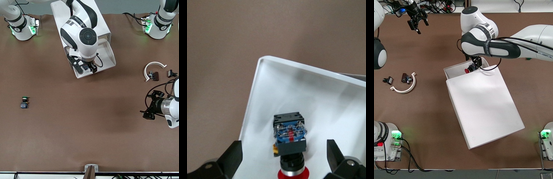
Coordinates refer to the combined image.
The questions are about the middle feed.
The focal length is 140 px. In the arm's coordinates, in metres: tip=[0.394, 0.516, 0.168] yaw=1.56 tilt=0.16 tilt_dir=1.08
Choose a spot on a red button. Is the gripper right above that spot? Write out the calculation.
Red button: at (290, 143)
Going straight down, the gripper lands at: (284, 142)
Offset right in the picture ≈ 0.005 m
Offset up in the picture ≈ 0.006 m
Picture right, in the arm's axes = (cos(yaw), sin(yaw)) = (cos(1.56), sin(1.56)) = (0.011, 1.000)
Picture up, in the arm's axes = (-sin(yaw), cos(yaw)) = (-1.000, 0.011)
Move = offset right × picture right + offset up × picture up = 0.005 × (0.011, 1.000) + 0.006 × (-1.000, 0.011) = (-0.006, 0.005) m
New position = tip + move = (0.394, 0.516) + (-0.006, 0.005) = (0.388, 0.521) m
Length of the move = √((-0.006)² + 0.005²) = 0.008 m
Lined up (within 0.02 m)? 0.008 < 0.02, so yes
